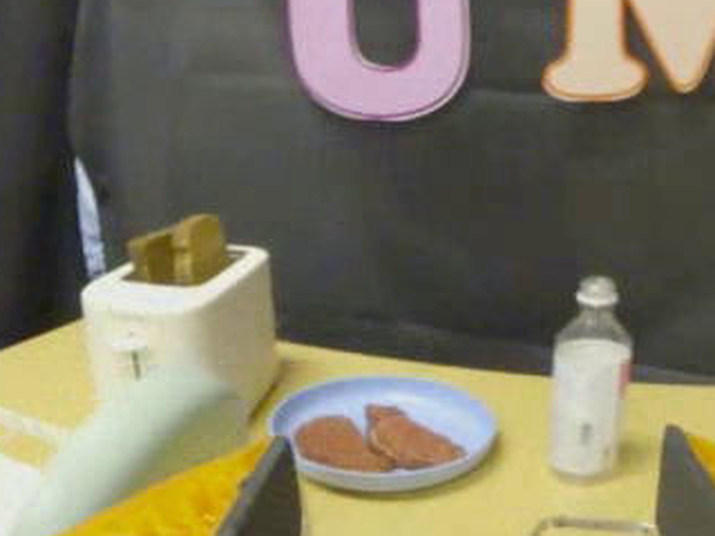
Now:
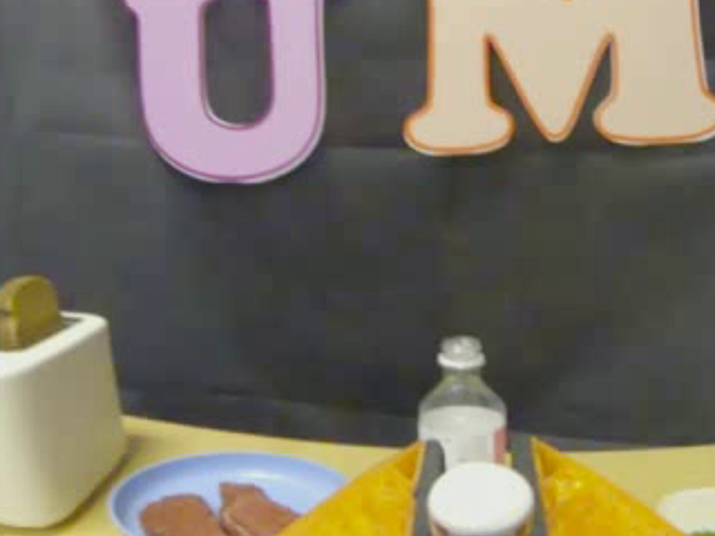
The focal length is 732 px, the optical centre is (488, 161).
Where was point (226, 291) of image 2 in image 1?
[373, 224]
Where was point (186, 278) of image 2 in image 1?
[332, 210]
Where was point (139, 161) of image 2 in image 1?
[290, 101]
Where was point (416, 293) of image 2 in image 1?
[548, 231]
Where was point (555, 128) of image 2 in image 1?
[684, 80]
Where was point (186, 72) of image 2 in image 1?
[335, 18]
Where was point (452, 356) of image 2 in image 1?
[589, 293]
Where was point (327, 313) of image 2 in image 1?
[466, 247]
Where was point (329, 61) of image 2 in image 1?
[472, 11]
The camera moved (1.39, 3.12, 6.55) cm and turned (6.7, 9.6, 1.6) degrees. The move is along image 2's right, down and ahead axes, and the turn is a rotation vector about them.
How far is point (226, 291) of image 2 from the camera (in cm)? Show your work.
Match in image 1: (373, 224)
Lens distortion: too large to triangulate
Depth ≈ 86.0 cm
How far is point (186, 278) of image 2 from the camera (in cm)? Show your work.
Match in image 1: (332, 210)
Lens distortion: too large to triangulate
Depth ≈ 86.4 cm
